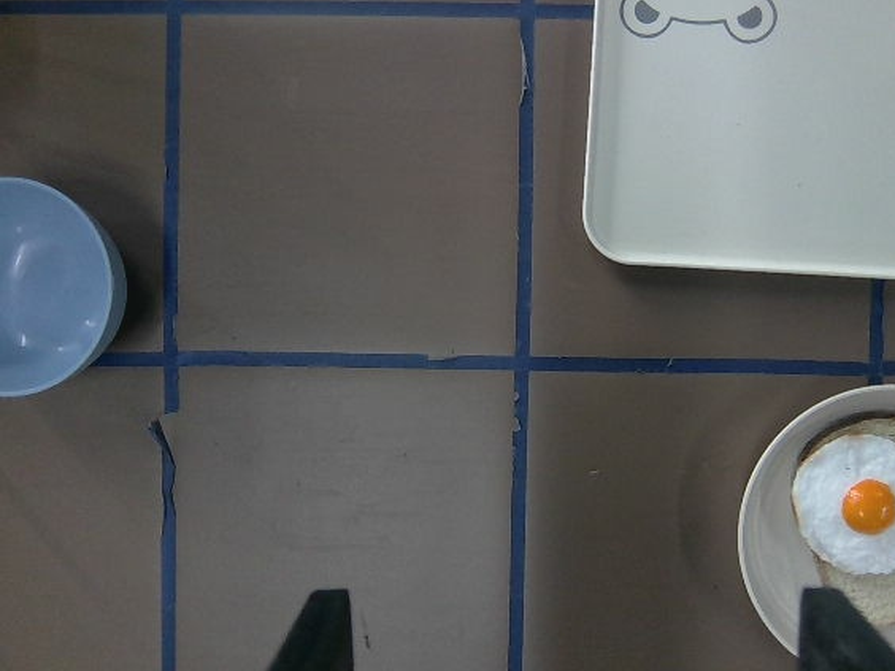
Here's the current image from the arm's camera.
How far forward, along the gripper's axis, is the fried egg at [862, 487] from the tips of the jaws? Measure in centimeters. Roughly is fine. 31 cm
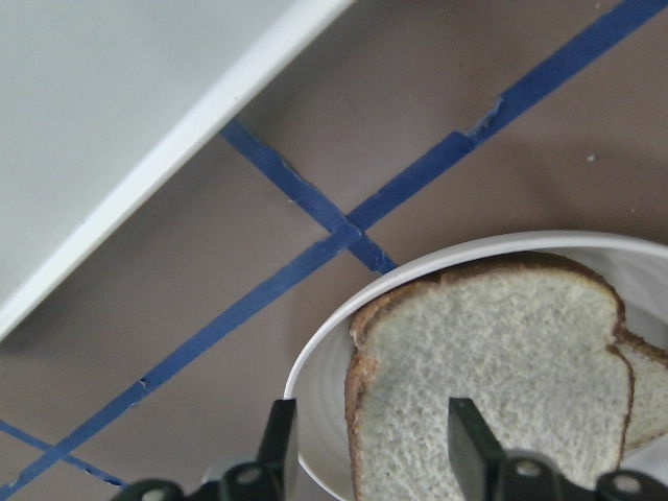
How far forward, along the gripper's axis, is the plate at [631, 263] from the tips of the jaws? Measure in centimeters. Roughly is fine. 2 cm
